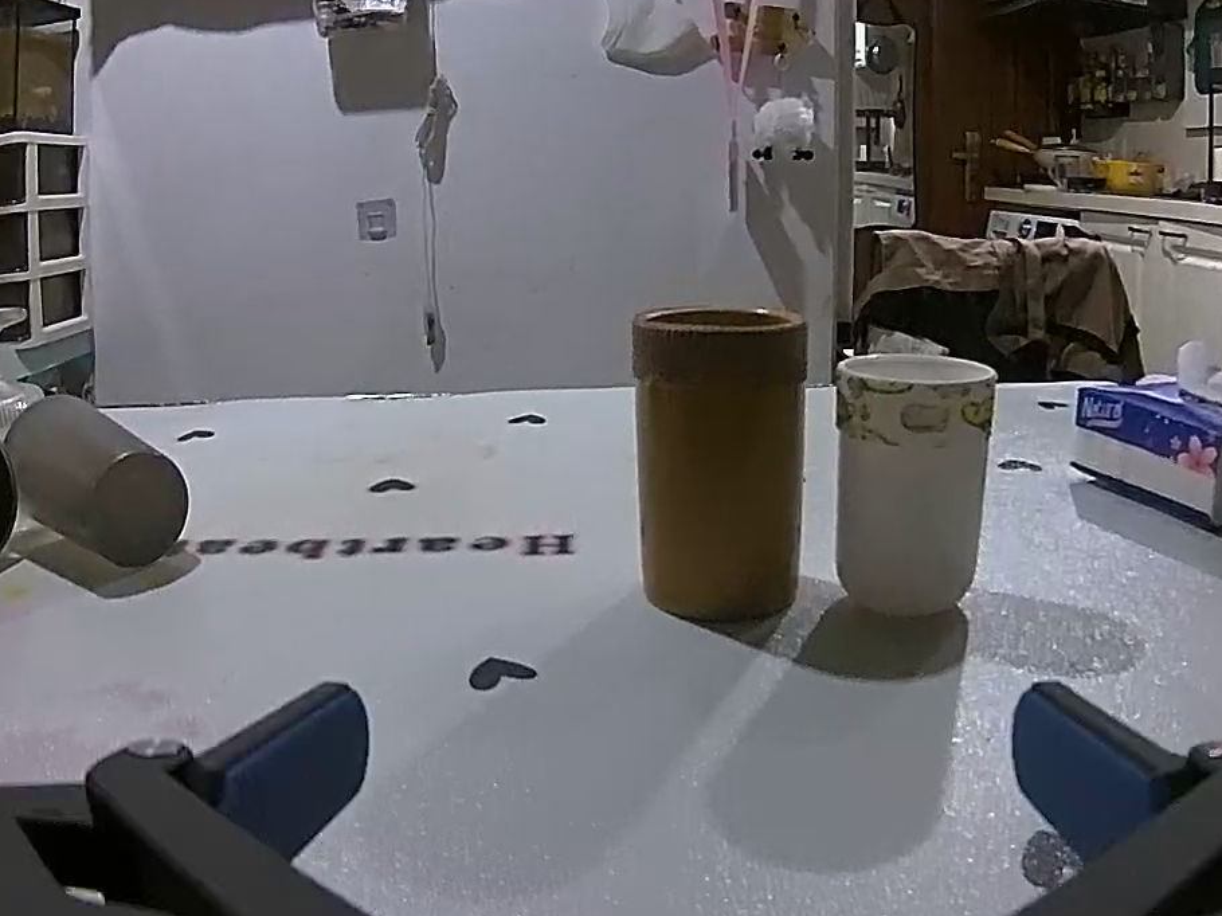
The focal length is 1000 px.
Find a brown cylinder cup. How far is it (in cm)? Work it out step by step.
Pixel: (719, 460)
Endpoints: (637, 466), (802, 466)
Apparent size = 802 - 637 = 165 px
True size ≈ 6.5 cm
Distance from the camera = focal length * true size / apparent size = 1000 * 6.5 / 165 = 39.4 cm
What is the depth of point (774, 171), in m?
1.350
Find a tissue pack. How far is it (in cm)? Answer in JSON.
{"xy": [1189, 446], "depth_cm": 48.4}
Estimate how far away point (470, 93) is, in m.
1.279
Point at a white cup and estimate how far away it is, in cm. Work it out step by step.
Pixel: (913, 480)
Endpoints: (835, 483), (984, 489)
Apparent size = sqrt((984 - 835)^2 + (489 - 483)^2) = 149 px
True size ≈ 5.8 cm
Distance from the camera = focal length * true size / apparent size = 1000 * 5.8 / 149 = 38.9 cm
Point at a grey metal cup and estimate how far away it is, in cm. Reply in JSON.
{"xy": [101, 473], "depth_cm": 40.5}
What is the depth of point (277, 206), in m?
1.288
